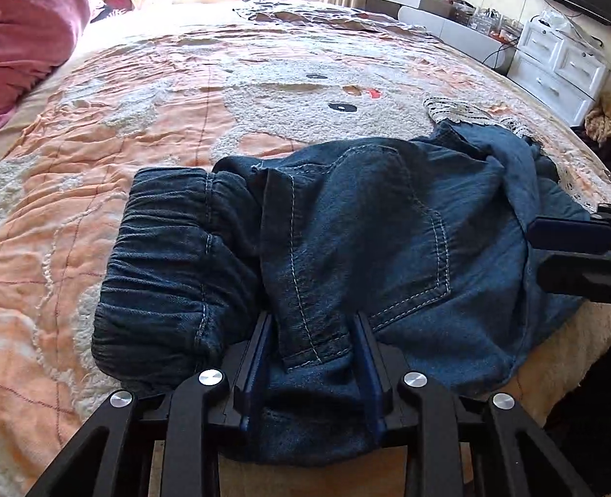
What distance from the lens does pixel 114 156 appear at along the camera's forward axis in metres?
0.218

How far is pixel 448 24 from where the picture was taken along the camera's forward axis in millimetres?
1414

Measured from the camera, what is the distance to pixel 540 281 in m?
0.092

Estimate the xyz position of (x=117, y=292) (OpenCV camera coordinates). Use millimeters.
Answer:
(-65, 15, 89)

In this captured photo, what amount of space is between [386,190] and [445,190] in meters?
0.053

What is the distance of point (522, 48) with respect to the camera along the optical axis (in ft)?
3.315

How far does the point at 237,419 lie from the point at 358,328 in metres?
0.054

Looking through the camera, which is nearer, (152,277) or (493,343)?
(152,277)

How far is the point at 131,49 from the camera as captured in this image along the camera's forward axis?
483 millimetres

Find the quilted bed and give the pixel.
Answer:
(42, 281)

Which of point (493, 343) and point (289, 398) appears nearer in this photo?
point (289, 398)

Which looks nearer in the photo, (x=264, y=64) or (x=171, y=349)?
(x=171, y=349)

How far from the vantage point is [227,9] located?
95.8 cm

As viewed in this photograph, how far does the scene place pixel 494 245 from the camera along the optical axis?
0.151m

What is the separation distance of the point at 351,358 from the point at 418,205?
9.8cm

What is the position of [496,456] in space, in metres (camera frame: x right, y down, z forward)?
(0.042, 0.046, 0.044)

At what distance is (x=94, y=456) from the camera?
0.143 ft

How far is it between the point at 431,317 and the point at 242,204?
95 millimetres
